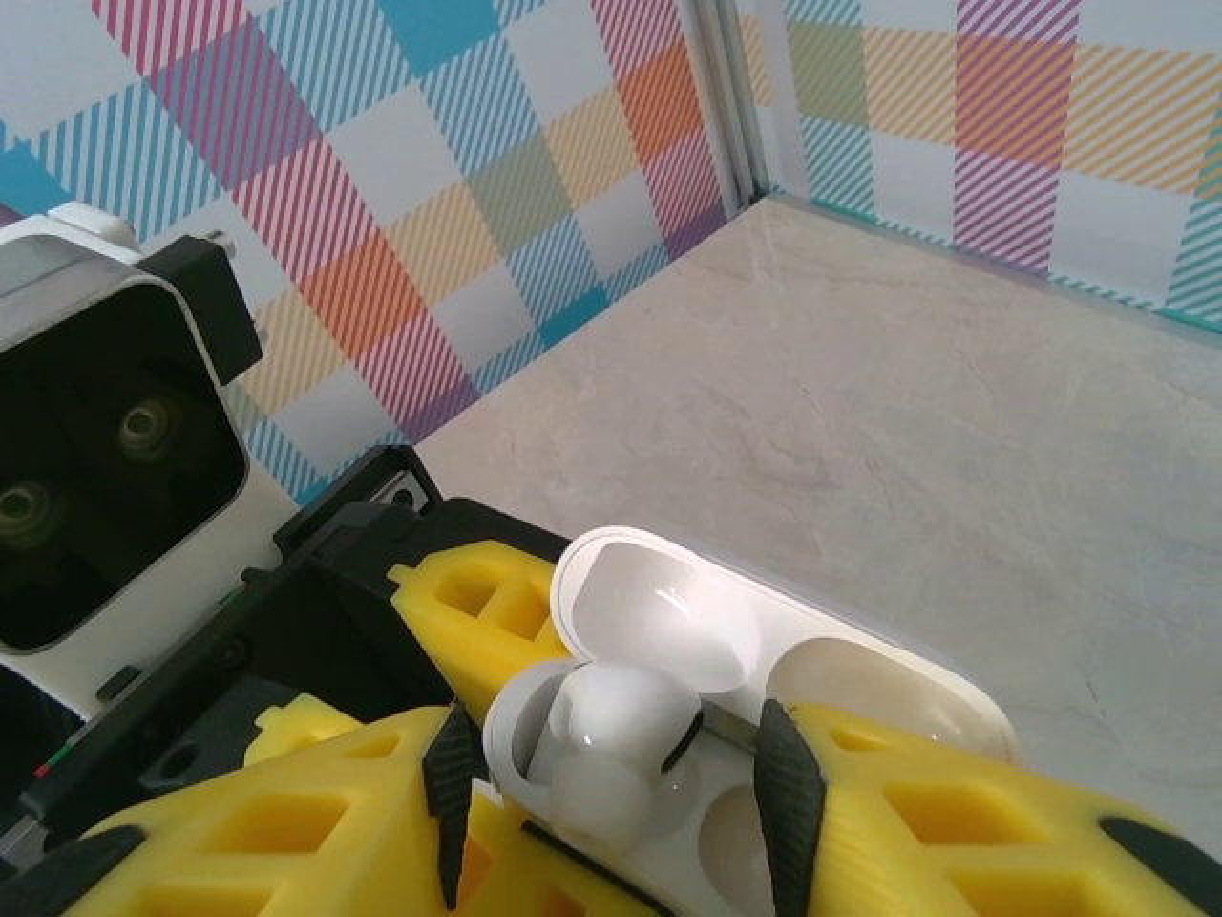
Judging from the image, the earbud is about 22 millimeters long.
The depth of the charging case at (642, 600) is 102 millimeters.
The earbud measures 15 millimeters across.
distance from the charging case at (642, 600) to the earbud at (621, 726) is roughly 19 millimeters
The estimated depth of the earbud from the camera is 87 millimeters.
